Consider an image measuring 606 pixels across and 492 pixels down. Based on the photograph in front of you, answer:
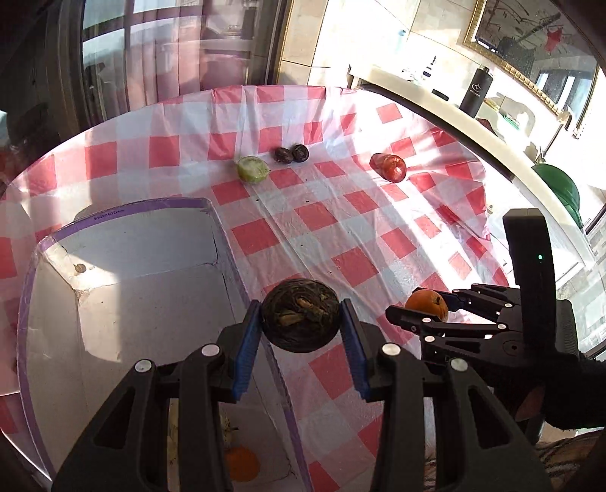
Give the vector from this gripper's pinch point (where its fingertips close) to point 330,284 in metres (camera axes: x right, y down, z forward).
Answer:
(0.040, 0.015, 0.192)

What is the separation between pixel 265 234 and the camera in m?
0.353

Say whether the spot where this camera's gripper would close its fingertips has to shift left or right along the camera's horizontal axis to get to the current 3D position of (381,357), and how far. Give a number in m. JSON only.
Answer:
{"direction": "right", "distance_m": 0.028}

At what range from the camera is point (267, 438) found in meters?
0.190

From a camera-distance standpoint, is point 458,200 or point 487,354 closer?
point 487,354

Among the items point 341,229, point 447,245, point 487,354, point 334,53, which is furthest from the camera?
point 334,53

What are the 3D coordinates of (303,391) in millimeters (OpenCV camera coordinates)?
(2, 163, 232)

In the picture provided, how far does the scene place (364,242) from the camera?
0.385m

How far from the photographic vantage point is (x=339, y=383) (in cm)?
24.4

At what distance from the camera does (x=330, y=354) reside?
0.868 ft

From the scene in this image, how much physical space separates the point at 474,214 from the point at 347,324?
1.712ft

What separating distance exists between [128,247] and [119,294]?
0.251 feet

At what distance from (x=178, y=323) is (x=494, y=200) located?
0.838 metres

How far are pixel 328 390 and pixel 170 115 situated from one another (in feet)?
1.463

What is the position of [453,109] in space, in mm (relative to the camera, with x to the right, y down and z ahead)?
(445, -411, 488)

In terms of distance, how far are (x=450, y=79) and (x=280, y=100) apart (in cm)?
89.0

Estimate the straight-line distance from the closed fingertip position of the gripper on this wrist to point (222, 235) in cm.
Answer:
10.5

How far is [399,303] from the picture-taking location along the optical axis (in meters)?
0.326

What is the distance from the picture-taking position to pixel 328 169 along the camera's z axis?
49.2 cm

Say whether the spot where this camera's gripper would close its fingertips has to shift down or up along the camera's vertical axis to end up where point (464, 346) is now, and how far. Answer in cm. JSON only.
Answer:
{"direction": "down", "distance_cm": 2.9}

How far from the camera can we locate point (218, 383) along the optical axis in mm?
64

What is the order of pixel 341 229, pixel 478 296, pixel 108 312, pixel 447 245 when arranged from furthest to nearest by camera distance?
pixel 447 245 → pixel 341 229 → pixel 108 312 → pixel 478 296

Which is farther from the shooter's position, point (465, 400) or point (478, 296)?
point (478, 296)

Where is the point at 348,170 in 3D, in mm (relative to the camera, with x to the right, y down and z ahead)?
(107, -180, 508)

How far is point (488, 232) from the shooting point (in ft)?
1.387

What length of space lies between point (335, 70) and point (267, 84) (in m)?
0.213

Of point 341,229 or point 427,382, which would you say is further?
point 341,229
